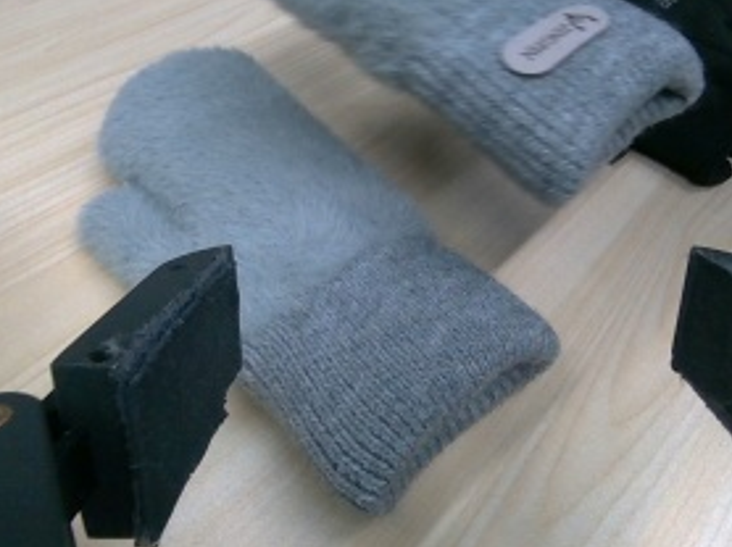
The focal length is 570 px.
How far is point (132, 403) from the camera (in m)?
0.065
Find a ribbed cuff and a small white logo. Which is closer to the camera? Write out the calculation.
Ribbed cuff: pixel (409, 343), depth ≈ 16.1 cm
Small white logo: pixel (533, 51), depth ≈ 18.8 cm
Depths: 16.1 < 18.8
Answer: ribbed cuff
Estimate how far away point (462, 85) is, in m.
0.187
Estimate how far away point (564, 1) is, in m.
0.198
